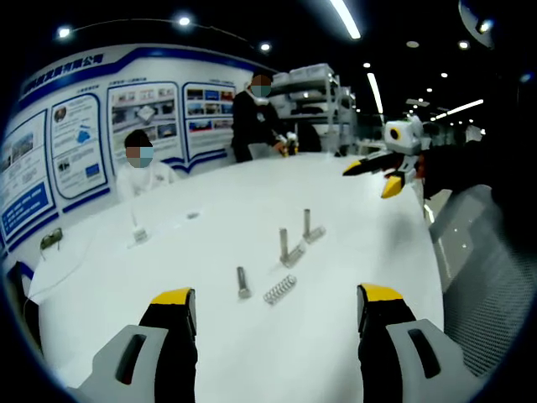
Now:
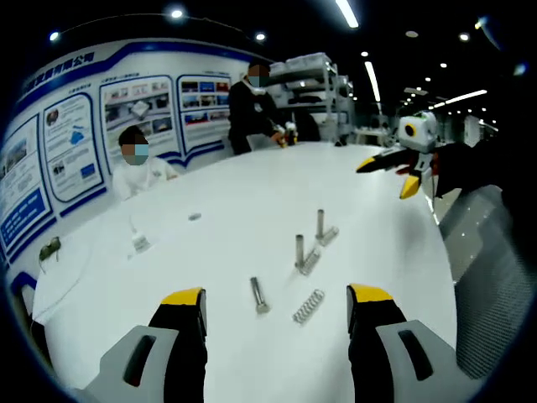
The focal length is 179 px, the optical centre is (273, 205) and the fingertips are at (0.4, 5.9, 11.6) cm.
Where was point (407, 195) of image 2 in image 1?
[389, 194]
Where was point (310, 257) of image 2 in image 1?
[294, 252]
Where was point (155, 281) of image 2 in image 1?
[151, 271]
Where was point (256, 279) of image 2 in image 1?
[242, 268]
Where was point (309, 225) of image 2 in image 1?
[297, 225]
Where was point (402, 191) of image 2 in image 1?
[384, 190]
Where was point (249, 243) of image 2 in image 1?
[240, 239]
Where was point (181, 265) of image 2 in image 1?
[176, 256]
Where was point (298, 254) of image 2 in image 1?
[282, 249]
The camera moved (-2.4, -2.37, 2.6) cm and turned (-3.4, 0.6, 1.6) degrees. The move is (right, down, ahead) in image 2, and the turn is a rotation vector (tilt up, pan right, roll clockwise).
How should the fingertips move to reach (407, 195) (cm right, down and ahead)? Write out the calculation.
In image 1: (389, 194)
Lens distortion: too large to triangulate
Depth ≈ 21.8 cm
Right of the camera ≈ 20.6 cm
Down from the camera ≈ -1.7 cm
From the fingertips = (right, down, depth) - fingertips = (20.6, -1.7, 21.8) - (0.4, 5.9, 11.6) = (20.2, -7.6, 10.2) cm
Between the fingers? no
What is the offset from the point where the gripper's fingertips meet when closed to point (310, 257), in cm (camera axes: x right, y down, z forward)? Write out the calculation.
In image 1: (294, 252)
Lens distortion: small
Without the rotation = (294, 252) rotated by (3.4, -0.6, -1.6) degrees = (293, 240)
Disparity in x = 293 - 310 = -17 px
Pixels from centre = 293 - 273 = 20 px
Depth = (focal length * move right - pixels from centre * move ahead) / disparity = (179 * (-2.4) - 20 * 2.6) / (-17) = (-429.6 - 52) / (-17) = -481.6 / (-17) = 28.3 cm
Right of the camera ≈ 6.1 cm
Down from the camera ≈ 8.5 cm
From the fingertips = (right, down, depth) - fingertips = (6.1, 8.5, 28.3) - (0.4, 5.9, 11.6) = (5.7, 2.6, 16.7) cm
Between the fingers? no
